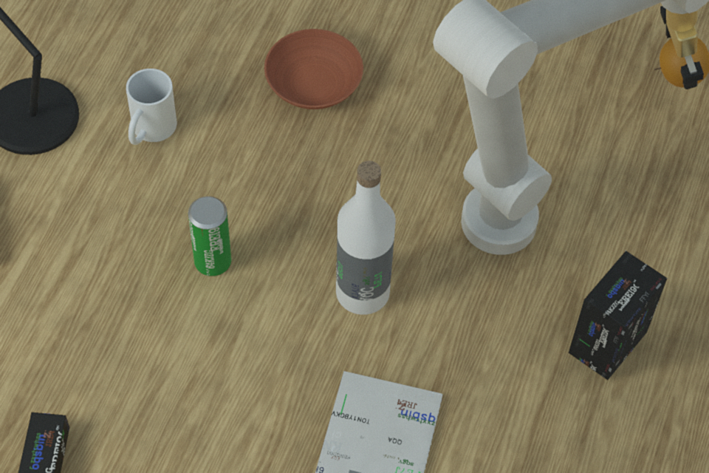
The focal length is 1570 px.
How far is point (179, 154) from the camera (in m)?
2.332
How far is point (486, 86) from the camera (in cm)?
180.8
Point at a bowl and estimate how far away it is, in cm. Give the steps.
Pixel: (313, 69)
Edges: (264, 69), (362, 69)
Size in pixels = 362 - 264 = 98 px
Actual size ≈ 14.9 cm
Distance = focal length · actual size / size in pixels = 1570 · 14.9 / 98 = 238.7 cm
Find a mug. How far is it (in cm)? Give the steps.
Pixel: (151, 106)
Edges: (149, 68), (153, 141)
Size in pixels = √((153 - 149)² + (141 - 68)²) = 73 px
Actual size ≈ 10.8 cm
Distance = focal length · actual size / size in pixels = 1570 · 10.8 / 73 = 232.3 cm
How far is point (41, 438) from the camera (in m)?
2.041
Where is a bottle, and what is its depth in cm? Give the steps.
Pixel: (365, 245)
Edges: (337, 236), (394, 238)
Size in pixels = √((394 - 337)² + (238 - 236)²) = 57 px
Actual size ≈ 7.4 cm
Distance = focal length · actual size / size in pixels = 1570 · 7.4 / 57 = 203.8 cm
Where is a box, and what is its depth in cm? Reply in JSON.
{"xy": [617, 315], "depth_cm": 203.0}
